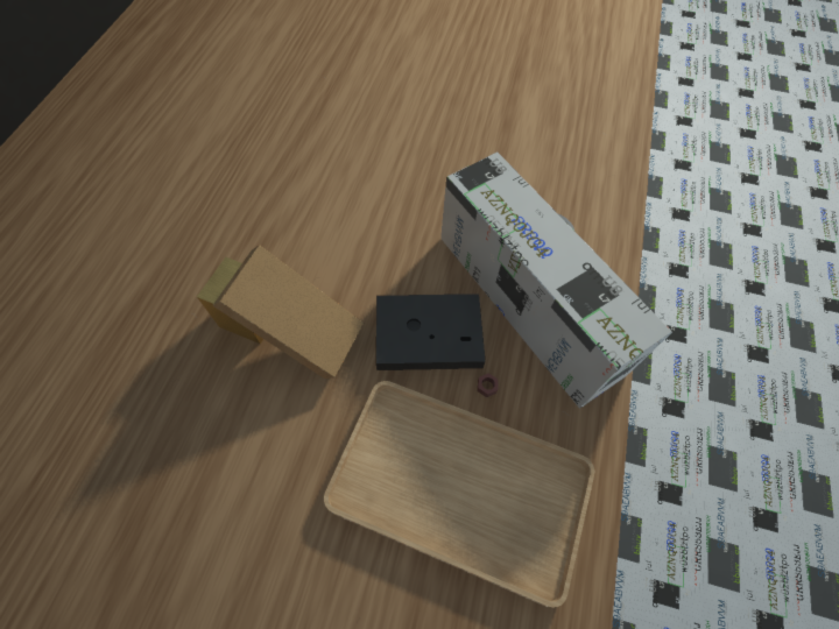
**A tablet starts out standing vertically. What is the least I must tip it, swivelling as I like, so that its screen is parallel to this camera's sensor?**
62°.

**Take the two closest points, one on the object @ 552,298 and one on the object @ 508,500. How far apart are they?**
5 cm.

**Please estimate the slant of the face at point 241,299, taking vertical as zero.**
51°.

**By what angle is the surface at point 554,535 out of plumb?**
90°.

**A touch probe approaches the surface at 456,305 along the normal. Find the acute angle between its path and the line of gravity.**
0°.

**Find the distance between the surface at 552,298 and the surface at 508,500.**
18 cm.

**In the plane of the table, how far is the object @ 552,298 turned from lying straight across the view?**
57°.

